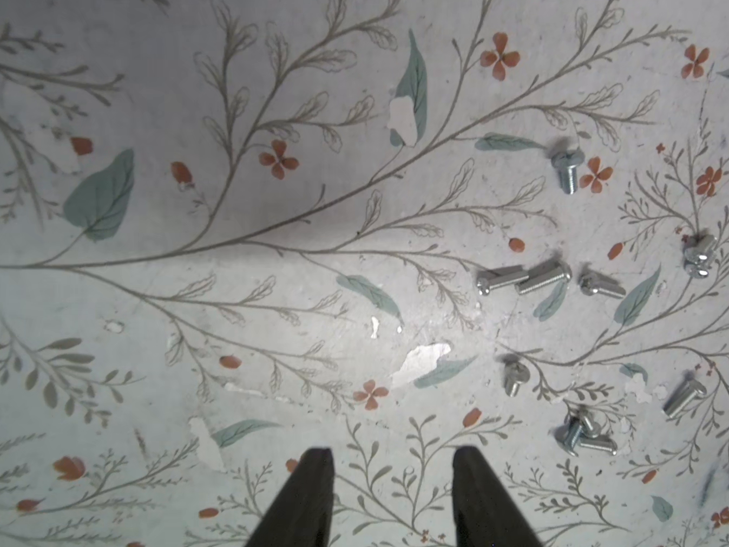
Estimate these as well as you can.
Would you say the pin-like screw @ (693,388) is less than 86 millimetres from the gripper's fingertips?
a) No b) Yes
a)
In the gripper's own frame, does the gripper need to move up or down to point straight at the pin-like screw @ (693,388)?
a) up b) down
b)
